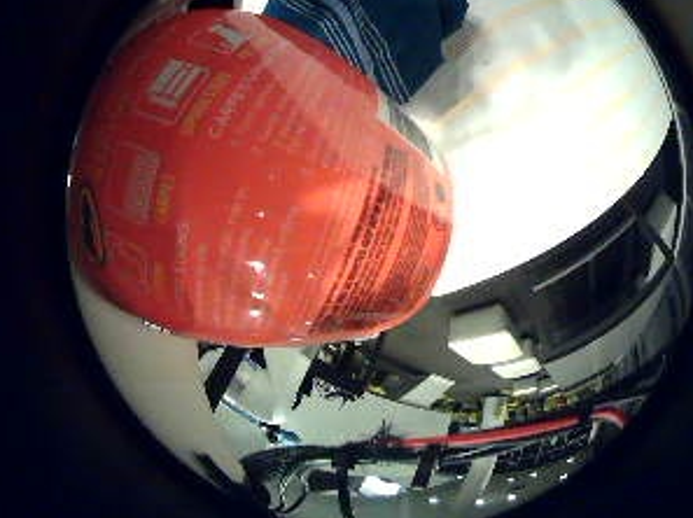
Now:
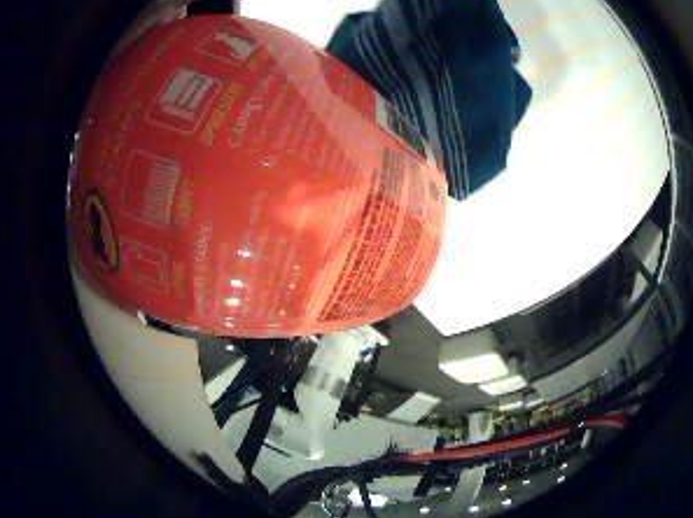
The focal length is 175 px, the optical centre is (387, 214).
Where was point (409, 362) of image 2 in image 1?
[419, 341]
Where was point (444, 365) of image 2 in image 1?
[455, 344]
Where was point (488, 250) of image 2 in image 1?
[461, 177]
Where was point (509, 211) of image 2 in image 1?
[476, 125]
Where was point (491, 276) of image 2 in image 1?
[471, 212]
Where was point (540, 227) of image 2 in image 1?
[520, 145]
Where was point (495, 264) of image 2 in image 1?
[474, 196]
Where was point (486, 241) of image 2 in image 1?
[456, 165]
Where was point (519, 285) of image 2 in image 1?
[509, 226]
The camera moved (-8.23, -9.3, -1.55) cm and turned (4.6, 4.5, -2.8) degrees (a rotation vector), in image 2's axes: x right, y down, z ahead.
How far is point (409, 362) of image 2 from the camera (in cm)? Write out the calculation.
Match in image 1: (419, 341)
Lens distortion: too large to triangulate
Depth ≈ 159.6 cm
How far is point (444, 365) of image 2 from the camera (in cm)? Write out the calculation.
Match in image 1: (455, 344)
Lens distortion: too large to triangulate
Depth ≈ 108.2 cm
